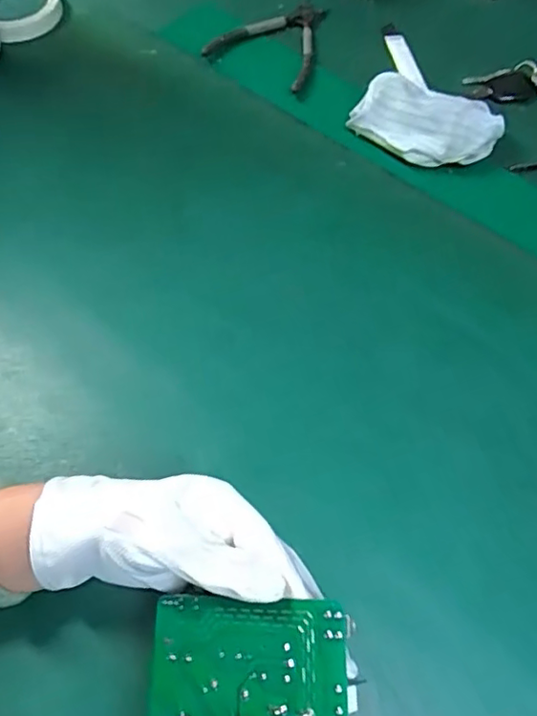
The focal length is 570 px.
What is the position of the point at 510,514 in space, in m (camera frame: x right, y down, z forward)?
(0.156, 0.101, 0.371)

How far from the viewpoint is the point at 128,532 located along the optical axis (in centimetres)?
28.3

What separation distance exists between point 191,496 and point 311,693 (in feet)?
0.346

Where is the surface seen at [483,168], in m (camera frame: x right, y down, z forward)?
(0.193, -0.171, 0.518)

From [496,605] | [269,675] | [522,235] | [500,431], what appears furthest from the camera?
[522,235]

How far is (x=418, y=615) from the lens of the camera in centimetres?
35.7

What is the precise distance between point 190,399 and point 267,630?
185 millimetres

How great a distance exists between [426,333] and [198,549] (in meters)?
0.249

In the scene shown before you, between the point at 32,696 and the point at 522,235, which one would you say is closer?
the point at 32,696

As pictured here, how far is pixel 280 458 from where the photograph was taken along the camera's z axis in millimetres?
392

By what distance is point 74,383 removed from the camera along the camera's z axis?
419 mm

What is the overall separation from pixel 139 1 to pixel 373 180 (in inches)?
13.75

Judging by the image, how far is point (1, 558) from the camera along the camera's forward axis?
302 millimetres

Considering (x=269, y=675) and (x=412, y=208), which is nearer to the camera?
(x=269, y=675)

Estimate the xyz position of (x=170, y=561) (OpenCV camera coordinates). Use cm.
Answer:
(-4.6, 9.6, 27.1)

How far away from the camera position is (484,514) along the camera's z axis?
372mm

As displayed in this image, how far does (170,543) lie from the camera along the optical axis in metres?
0.276

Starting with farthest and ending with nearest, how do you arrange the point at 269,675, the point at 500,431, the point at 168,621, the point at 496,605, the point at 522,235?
the point at 522,235, the point at 500,431, the point at 496,605, the point at 168,621, the point at 269,675

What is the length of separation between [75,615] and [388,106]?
1.561ft

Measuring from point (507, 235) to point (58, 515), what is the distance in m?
0.412

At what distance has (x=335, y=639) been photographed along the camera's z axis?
249 mm

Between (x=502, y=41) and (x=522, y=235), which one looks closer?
(x=522, y=235)

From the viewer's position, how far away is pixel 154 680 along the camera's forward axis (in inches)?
11.53
